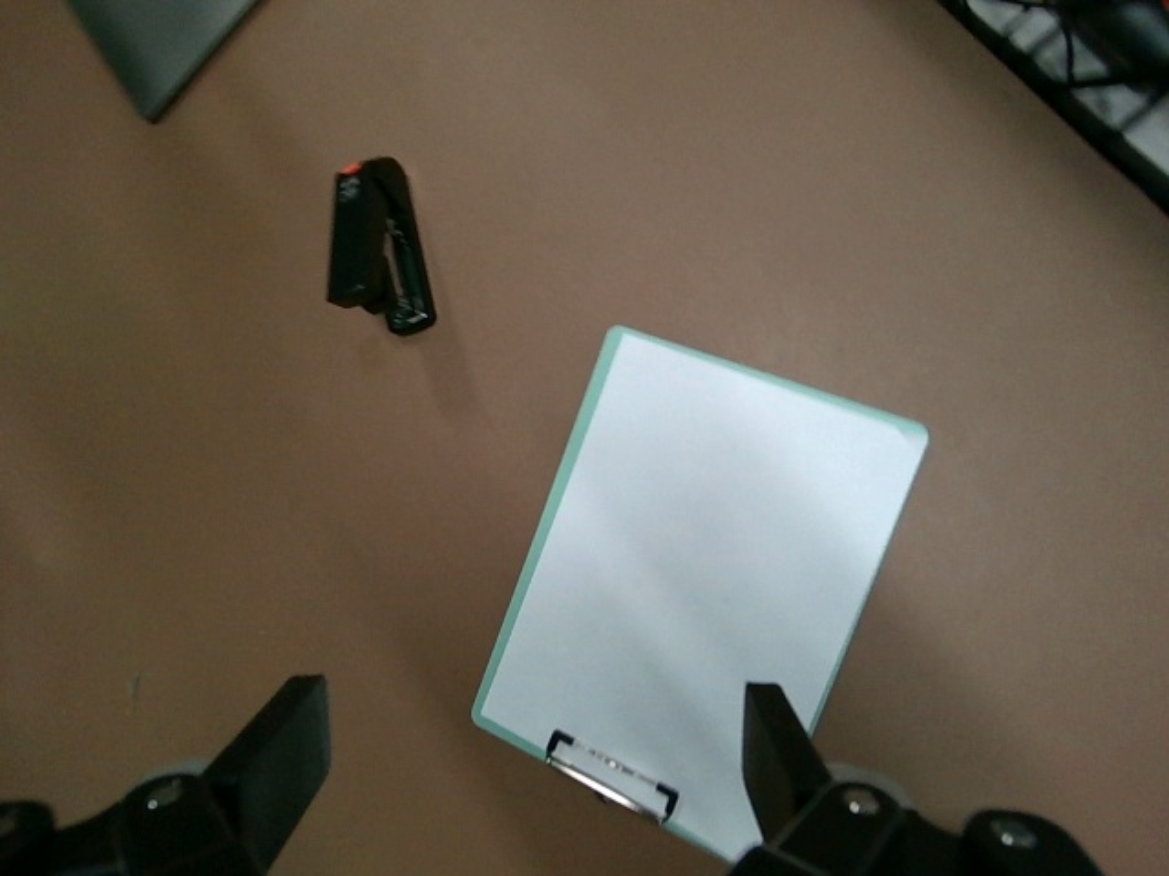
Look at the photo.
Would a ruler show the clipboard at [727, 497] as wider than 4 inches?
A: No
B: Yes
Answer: B
